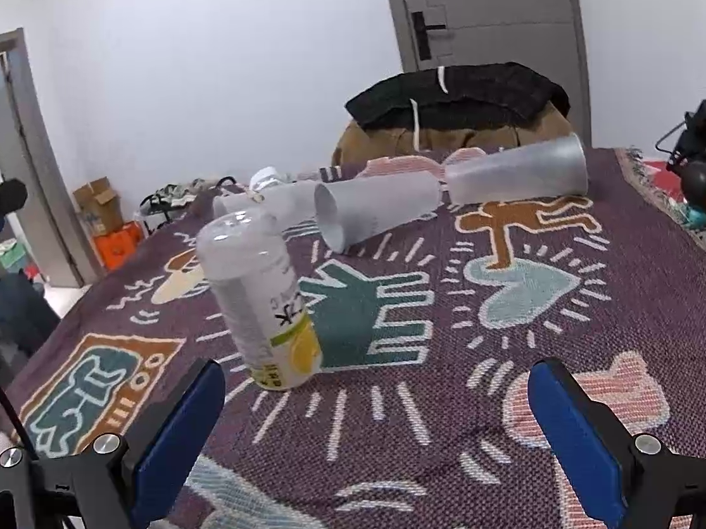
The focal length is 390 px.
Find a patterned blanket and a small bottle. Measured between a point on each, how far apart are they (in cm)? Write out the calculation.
Patterned blanket: pixel (408, 464), depth ~ 20.8 cm
Small bottle: pixel (243, 255), depth ~ 23.8 cm
Gap in the image plane ~ 16.2 cm
Depth gap = 23.8 - 20.8 = 3.0 cm
Total distance = sqrt(gap in the image plane**2 + depth gap**2) = sqrt(16.2**2 + 3.0**2) = 16.5 cm
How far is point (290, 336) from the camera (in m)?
0.263
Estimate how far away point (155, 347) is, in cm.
35.2
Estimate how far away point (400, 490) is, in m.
0.193
